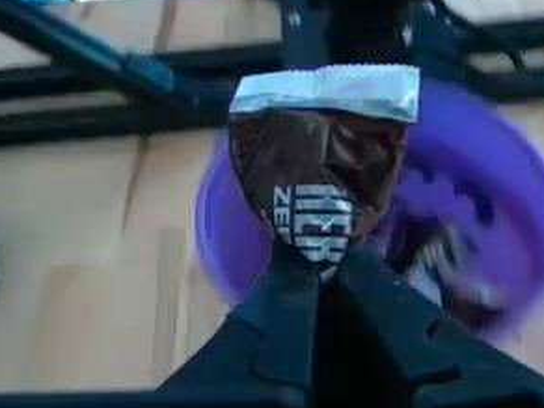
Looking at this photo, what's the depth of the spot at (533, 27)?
44.6 centimetres
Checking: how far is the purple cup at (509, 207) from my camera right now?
27.6 centimetres
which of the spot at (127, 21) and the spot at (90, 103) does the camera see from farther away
the spot at (127, 21)
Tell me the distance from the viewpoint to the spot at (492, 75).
42.5 centimetres
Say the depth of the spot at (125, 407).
3.6 centimetres
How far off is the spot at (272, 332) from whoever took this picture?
7.1 centimetres
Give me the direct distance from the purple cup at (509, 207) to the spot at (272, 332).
23.1 centimetres
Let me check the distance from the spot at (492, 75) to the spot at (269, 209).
36.9 centimetres
